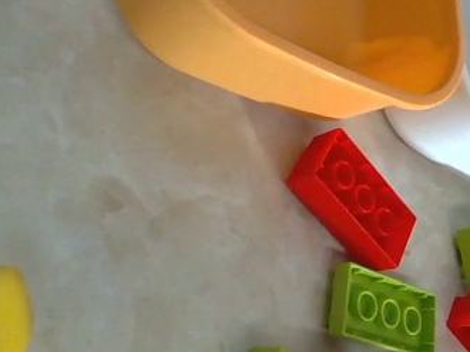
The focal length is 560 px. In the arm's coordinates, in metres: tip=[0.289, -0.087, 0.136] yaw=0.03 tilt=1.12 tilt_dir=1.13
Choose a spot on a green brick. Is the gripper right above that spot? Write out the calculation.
Green brick: pixel (382, 309)
Spot straight below the gripper: (41, 333)
Error right in the picture ≈ 0.146 m
Error up in the picture ≈ 0.018 m
Picture right, in the arm's axes = (cos(yaw), sin(yaw)) = (cos(0.03), sin(0.03)) = (1.000, 0.030)
Picture up, in the arm's axes = (-sin(yaw), cos(yaw)) = (-0.030, 1.000)
Move = error right × picture right + error up × picture up = 0.146 × (1.000, 0.030) + 0.018 × (-0.030, 1.000) = (0.145, 0.022) m
Target = tip + move = (0.289, -0.087) + (0.145, 0.022) = (0.434, -0.065) m
Length of the move = √(0.145² + 0.022²) = 0.147 m
Lined up (within 0.02 m)? 0.147 ≥ 0.02, so no
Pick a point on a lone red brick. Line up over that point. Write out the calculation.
Lone red brick: pixel (352, 197)
Spot straight below the gripper: (41, 333)
Error right in the picture ≈ 0.118 m
Error up in the picture ≈ 0.063 m
Picture right, in the arm's axes = (cos(yaw), sin(yaw)) = (cos(0.03), sin(0.03)) = (1.000, 0.030)
Picture up, in the arm's axes = (-sin(yaw), cos(yaw)) = (-0.030, 1.000)
Move = error right × picture right + error up × picture up = 0.118 × (1.000, 0.030) + 0.063 × (-0.030, 1.000) = (0.116, 0.067) m
Target = tip + move = (0.289, -0.087) + (0.116, 0.067) = (0.405, -0.020) m
Length of the move = √(0.116² + 0.067²) = 0.134 m
Already lined up (within 0.02 m)? 0.134 ≥ 0.02, so no
